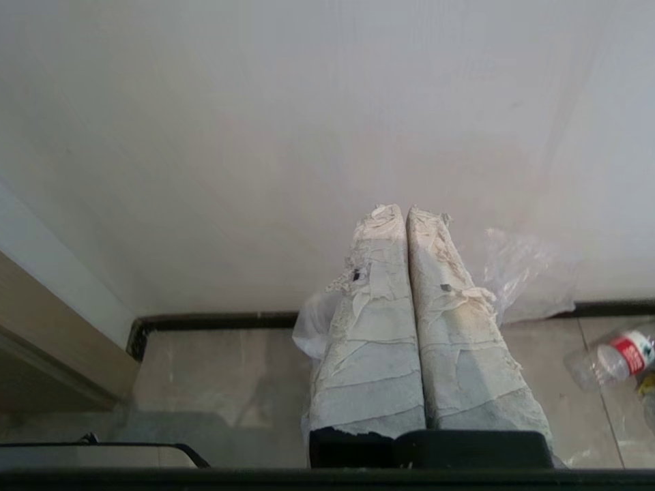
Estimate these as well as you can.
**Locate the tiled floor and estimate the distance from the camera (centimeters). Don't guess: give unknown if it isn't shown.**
column 220, row 375, 82.9 cm

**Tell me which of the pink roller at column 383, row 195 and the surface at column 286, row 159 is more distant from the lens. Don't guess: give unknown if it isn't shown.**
unknown

